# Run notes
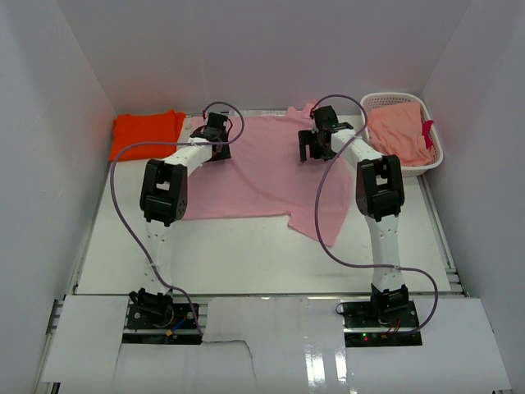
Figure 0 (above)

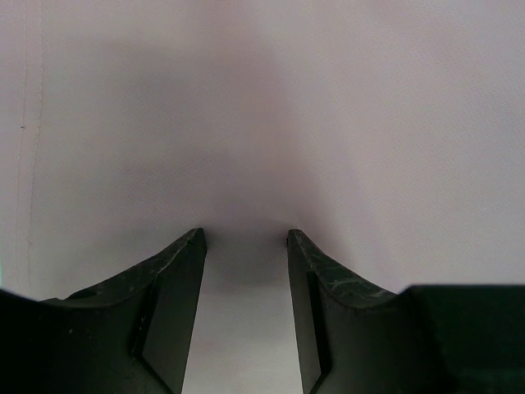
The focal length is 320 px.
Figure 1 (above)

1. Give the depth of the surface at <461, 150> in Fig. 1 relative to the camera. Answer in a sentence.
The distance from the camera to the surface at <461, 150> in Fig. 1 is 0.145 meters.
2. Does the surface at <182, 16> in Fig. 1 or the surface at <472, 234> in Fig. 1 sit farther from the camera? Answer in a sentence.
Seen from the camera, of the surface at <182, 16> in Fig. 1 and the surface at <472, 234> in Fig. 1 the further one is the surface at <472, 234> in Fig. 1.
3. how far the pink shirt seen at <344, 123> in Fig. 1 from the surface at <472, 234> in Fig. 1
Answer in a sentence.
The distance of the pink shirt seen at <344, 123> in Fig. 1 from the surface at <472, 234> in Fig. 1 is about 0.083 meters.
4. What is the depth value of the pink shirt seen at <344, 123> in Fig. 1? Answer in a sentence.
The image puts the pink shirt seen at <344, 123> in Fig. 1 at a depth of 0.141 meters.
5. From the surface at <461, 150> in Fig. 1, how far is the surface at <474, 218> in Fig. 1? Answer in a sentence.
Taking depth into account, the surface at <461, 150> in Fig. 1 and the surface at <474, 218> in Fig. 1 are 0.034 meters apart.
